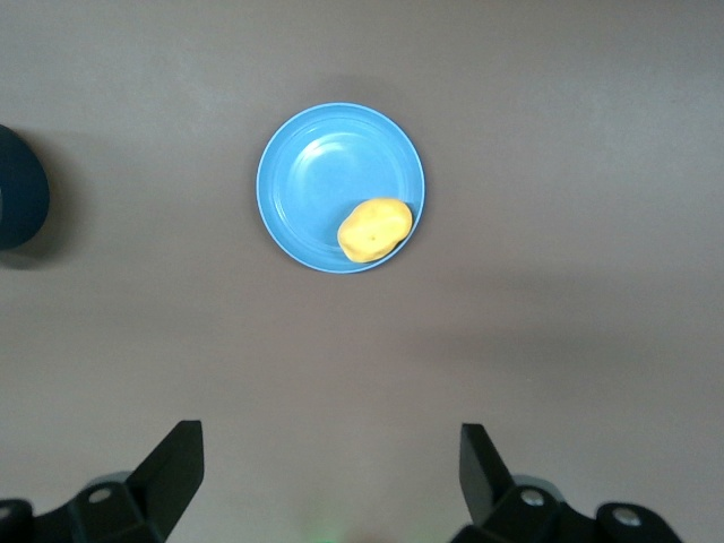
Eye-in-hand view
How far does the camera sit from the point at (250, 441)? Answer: ~24.5 in
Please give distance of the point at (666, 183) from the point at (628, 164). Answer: ~2.2 in
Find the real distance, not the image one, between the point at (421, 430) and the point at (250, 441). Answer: ~9.6 in
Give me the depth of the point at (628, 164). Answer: ~21.0 in
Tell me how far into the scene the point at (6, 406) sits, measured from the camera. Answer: ~24.0 in
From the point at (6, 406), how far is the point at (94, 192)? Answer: ~13.3 in
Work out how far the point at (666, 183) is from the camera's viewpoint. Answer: ~21.2 in
